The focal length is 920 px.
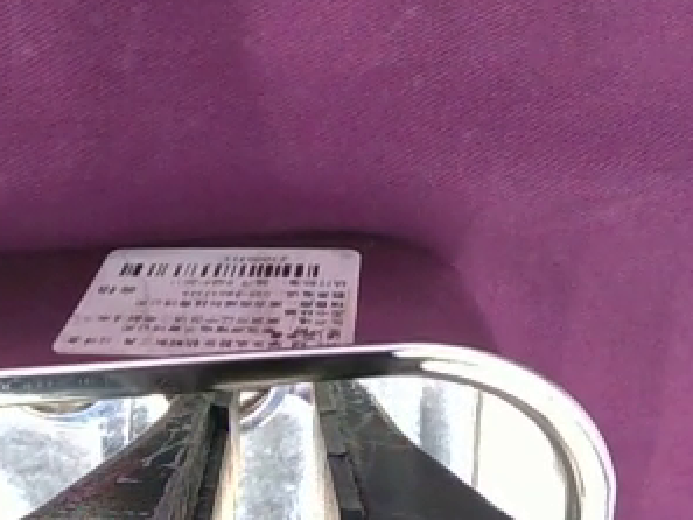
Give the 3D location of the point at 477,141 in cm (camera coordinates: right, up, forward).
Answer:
(2.0, 1.8, 14.3)

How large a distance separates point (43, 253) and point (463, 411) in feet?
0.252

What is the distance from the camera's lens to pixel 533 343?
0.162m

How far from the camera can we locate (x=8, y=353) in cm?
11.1

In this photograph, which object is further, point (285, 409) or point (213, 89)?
point (285, 409)

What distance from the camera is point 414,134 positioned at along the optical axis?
0.463 ft

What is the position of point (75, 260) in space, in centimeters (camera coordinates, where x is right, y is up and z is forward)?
(-4.2, 0.0, 14.0)

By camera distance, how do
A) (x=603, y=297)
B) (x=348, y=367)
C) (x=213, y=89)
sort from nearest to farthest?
(x=348, y=367)
(x=213, y=89)
(x=603, y=297)

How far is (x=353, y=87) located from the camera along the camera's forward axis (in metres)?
0.137

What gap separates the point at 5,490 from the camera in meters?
0.164

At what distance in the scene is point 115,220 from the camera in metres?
0.142

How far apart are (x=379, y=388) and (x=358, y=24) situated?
0.208 ft

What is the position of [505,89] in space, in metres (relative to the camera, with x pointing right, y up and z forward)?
(0.024, 0.026, 0.140)

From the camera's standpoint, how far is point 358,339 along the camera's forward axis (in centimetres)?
11.2

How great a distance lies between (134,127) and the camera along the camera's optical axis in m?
0.136

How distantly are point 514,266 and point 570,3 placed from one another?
0.143 ft

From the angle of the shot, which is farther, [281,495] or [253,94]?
[281,495]

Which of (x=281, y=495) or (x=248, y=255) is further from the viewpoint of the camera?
(x=281, y=495)

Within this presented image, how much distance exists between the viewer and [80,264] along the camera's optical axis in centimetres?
13.7

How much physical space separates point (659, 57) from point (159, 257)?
82 mm

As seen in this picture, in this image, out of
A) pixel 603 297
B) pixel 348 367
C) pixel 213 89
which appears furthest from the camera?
pixel 603 297

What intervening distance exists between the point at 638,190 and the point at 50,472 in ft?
0.370
